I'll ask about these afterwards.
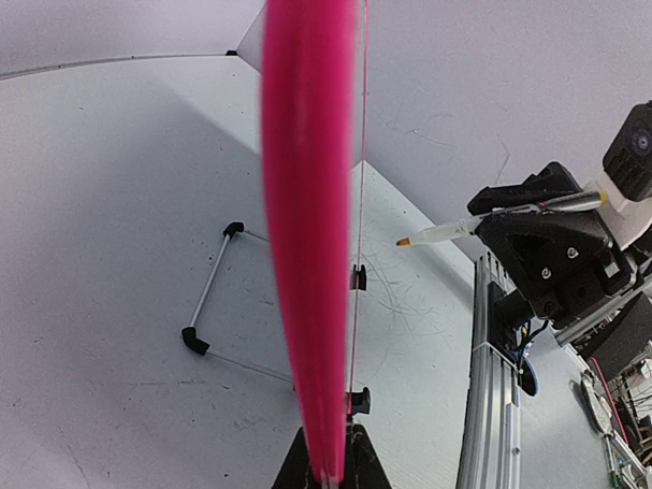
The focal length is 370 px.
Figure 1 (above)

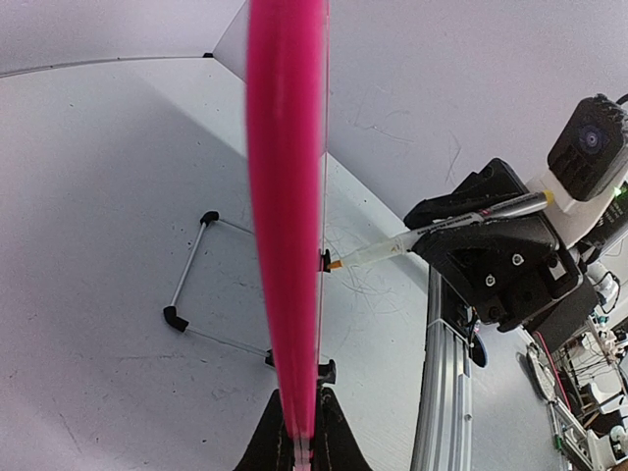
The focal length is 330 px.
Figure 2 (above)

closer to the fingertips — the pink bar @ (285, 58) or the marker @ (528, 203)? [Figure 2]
the pink bar
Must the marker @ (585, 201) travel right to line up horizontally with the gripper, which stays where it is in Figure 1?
no
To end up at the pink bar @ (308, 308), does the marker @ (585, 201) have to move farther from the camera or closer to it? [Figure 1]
closer
